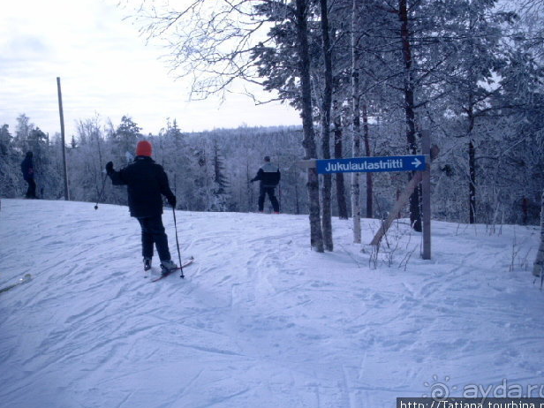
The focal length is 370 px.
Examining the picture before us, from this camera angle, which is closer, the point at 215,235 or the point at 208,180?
the point at 215,235

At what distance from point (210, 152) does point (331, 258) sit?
142ft

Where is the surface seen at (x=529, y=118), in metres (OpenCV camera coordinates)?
(9.56, -3.16, 13.49)

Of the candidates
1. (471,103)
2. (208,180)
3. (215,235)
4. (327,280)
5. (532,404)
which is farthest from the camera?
(208,180)

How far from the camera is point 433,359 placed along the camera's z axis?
10.7ft

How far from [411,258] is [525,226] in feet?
17.5

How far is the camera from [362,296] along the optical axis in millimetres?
4630

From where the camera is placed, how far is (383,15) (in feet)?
30.1

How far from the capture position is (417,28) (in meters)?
8.93

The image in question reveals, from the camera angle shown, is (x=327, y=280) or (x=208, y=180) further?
(x=208, y=180)

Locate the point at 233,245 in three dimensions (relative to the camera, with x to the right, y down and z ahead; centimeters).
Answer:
(-80, 85, 764)

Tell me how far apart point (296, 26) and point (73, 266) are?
18.7 ft

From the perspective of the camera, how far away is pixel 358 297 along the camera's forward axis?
4603mm

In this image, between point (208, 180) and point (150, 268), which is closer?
point (150, 268)

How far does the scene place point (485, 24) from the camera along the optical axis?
8298mm

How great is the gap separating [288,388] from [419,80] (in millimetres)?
7866

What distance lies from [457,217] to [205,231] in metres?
20.8

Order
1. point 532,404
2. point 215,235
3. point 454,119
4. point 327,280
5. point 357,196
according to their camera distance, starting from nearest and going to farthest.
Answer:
point 532,404 < point 327,280 < point 357,196 < point 215,235 < point 454,119

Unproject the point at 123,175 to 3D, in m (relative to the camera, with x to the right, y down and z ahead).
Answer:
(-2.20, -0.42, 5.44)

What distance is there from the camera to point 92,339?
3865 millimetres

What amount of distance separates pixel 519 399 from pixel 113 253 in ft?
22.2

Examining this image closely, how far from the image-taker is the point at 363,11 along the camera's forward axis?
8852 millimetres

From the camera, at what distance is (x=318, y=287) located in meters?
4.97
